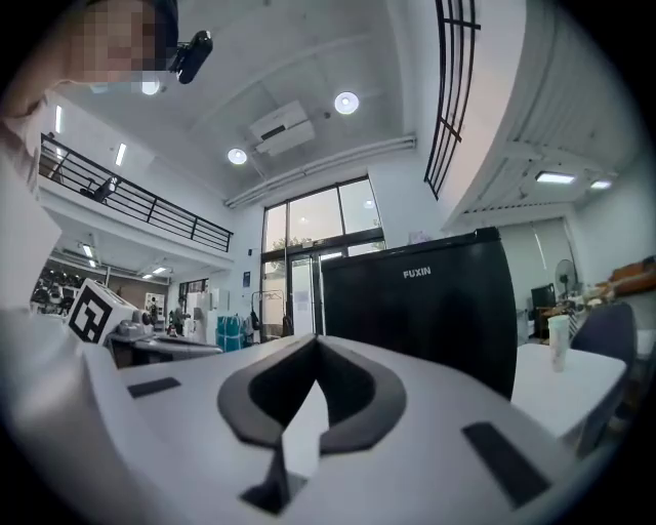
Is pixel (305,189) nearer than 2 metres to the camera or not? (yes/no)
no
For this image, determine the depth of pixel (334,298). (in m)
0.38
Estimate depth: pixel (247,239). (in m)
5.12
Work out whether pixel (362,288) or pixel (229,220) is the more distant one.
pixel (229,220)
